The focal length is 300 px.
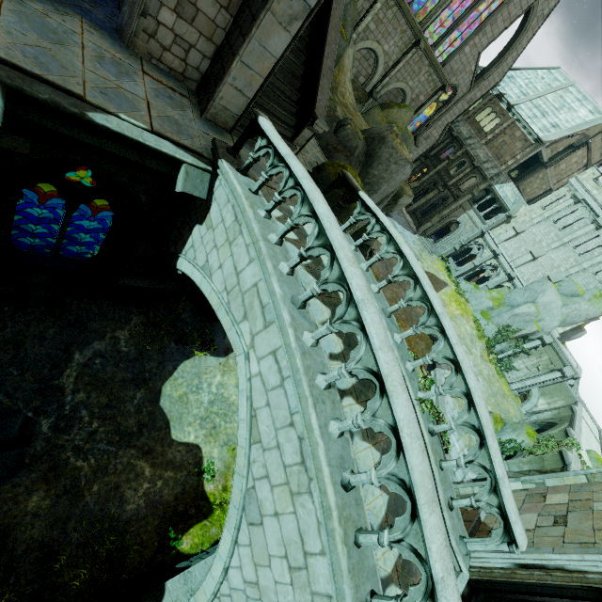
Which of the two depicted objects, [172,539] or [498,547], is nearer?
[498,547]

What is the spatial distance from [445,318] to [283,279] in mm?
3540

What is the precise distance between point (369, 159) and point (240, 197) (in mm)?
9022

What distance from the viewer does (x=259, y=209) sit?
5.80 m

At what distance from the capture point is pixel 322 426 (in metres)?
4.16

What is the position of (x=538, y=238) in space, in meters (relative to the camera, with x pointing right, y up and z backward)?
(26.31, 6.93, -33.34)

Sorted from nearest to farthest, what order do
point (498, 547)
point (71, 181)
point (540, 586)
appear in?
1. point (540, 586)
2. point (498, 547)
3. point (71, 181)

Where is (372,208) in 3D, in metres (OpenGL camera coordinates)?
(1.81, 2.33, -7.56)

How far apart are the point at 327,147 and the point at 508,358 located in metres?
33.7

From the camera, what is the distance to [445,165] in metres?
37.0

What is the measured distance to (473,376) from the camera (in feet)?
19.4

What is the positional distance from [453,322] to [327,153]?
80.9 ft

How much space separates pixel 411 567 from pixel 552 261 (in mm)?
38170

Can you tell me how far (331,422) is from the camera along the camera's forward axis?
427 cm

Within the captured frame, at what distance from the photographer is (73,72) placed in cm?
507

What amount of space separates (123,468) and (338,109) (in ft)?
51.5

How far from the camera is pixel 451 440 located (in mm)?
18484

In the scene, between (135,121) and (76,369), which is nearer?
(135,121)

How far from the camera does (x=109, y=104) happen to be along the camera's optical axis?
5352mm

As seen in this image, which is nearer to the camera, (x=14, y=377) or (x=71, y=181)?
(x=71, y=181)

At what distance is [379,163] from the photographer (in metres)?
12.7

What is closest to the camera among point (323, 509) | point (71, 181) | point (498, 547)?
point (323, 509)

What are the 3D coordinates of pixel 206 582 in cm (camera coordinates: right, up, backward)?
(-179, -535, -571)
